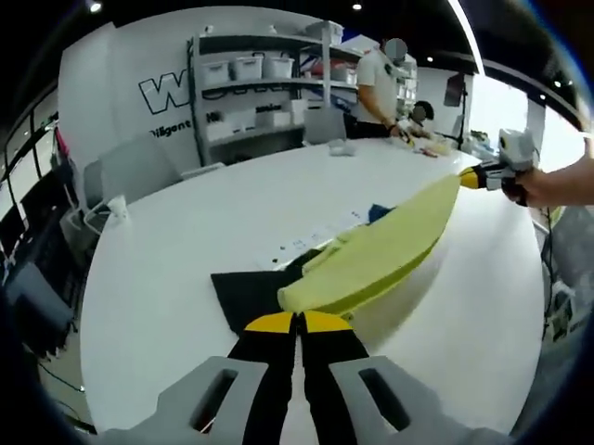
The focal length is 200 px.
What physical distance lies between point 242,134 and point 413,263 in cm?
193.0

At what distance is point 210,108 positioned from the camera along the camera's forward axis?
1.858 meters

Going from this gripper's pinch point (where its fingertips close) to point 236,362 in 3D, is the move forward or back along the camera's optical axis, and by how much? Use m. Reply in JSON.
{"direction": "back", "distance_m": 0.067}

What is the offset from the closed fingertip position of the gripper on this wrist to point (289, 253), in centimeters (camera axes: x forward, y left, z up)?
(23.7, 1.9, -0.7)

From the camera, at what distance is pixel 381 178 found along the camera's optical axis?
64.2 cm

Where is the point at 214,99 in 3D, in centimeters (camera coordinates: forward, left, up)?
(184.0, 101.2, 144.8)

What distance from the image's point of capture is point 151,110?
1.430 m

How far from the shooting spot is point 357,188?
57.4 centimetres

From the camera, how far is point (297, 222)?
443mm

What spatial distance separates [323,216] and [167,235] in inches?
15.34

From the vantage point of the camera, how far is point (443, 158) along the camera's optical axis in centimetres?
96.0

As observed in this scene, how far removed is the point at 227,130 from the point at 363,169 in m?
1.504

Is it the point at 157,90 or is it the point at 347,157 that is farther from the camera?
the point at 157,90

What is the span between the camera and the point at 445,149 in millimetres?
1144

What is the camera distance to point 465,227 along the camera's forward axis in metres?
0.399

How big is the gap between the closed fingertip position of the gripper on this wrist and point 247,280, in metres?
0.193

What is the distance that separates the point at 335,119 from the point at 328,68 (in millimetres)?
686

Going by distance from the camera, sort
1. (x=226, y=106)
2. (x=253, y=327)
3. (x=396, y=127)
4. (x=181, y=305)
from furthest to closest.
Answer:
1. (x=226, y=106)
2. (x=396, y=127)
3. (x=181, y=305)
4. (x=253, y=327)

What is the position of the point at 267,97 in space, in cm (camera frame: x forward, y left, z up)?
(222.6, 43.7, 165.7)

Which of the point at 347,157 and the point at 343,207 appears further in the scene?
the point at 347,157

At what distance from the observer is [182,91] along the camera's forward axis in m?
1.550

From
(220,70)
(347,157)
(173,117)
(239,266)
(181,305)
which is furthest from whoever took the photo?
(173,117)

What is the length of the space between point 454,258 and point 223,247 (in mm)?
488

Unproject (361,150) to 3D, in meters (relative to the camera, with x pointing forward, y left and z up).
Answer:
(0.941, -0.315, 0.371)

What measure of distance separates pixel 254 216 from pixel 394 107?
129.0 cm

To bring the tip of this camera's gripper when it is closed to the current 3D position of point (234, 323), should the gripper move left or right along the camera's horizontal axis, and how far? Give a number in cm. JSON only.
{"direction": "left", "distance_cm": 8.8}

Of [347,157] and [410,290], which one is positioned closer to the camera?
[410,290]
